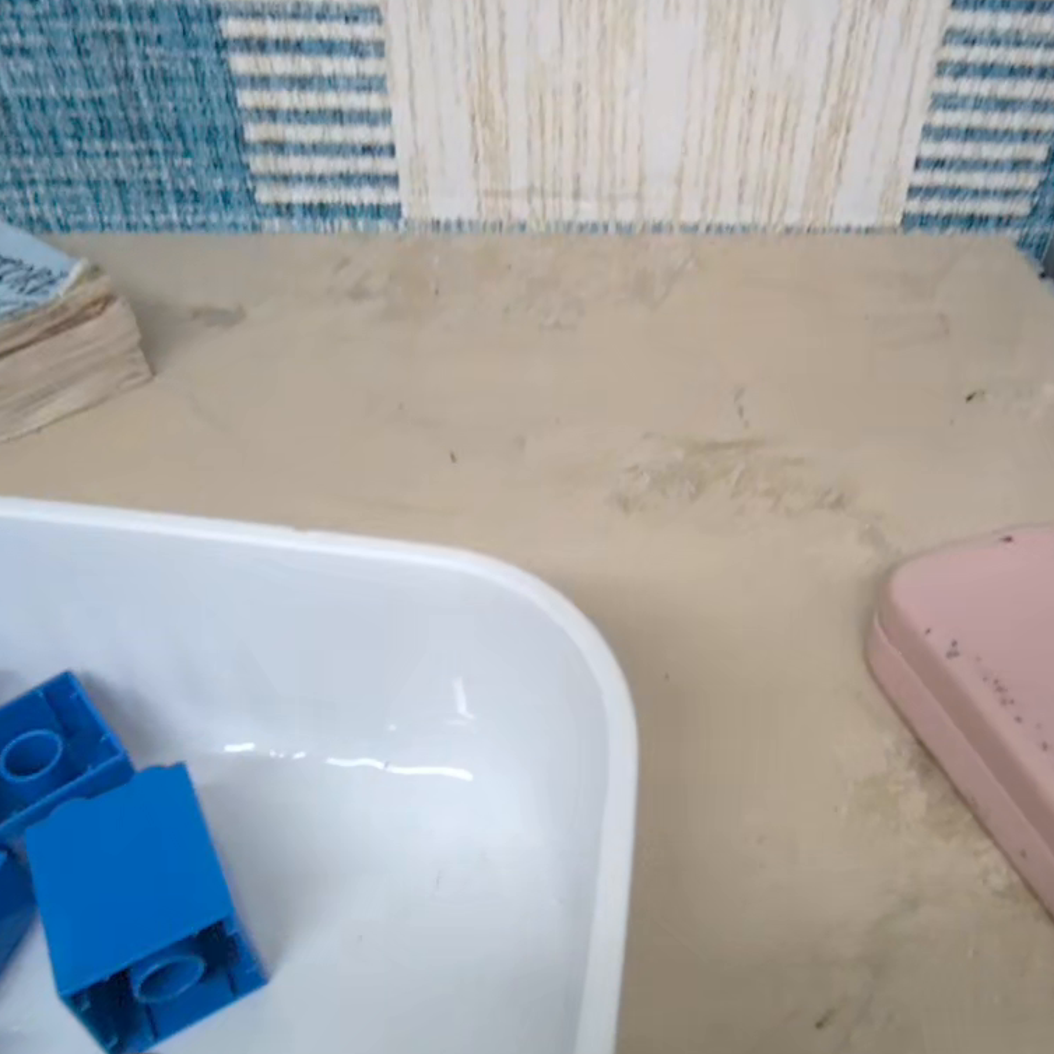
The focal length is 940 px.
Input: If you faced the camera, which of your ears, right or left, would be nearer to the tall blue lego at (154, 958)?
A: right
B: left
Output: A: right
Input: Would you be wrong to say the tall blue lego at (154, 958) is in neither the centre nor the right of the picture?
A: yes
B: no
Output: B: no
